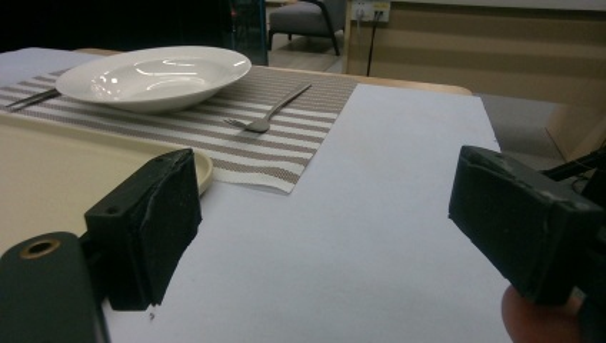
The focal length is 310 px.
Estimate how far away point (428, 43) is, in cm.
136.2
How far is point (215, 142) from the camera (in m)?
0.292
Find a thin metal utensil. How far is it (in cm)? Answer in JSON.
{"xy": [259, 125], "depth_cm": 32.0}
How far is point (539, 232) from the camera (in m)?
0.069
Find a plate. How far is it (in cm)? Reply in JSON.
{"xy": [152, 82], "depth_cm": 41.4}
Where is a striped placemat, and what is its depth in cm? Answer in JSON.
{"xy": [257, 159], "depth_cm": 26.6}
